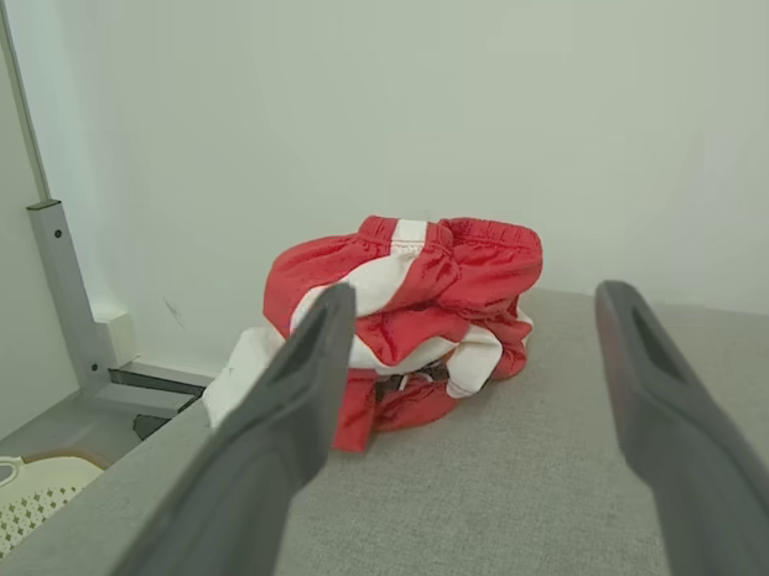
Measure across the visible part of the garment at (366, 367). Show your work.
Real span ≈ 14.0 cm
Endpoints: (354, 450), (389, 219)
Apparent span = √((389 − 354)² + (450 − 219)²) = 234 px
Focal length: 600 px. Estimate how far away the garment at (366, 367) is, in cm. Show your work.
Depth = focal length × real span ÷ apparent span = 600 × 14.0 ÷ 234 = 35.9 cm
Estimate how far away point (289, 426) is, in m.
0.08
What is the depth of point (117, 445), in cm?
101.3
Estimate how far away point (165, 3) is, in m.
0.80
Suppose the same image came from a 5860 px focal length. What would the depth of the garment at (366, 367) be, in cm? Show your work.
Depth = focal length × real span ÷ apparent span = 5860 × 14.0 ÷ 234 = 350.6 cm
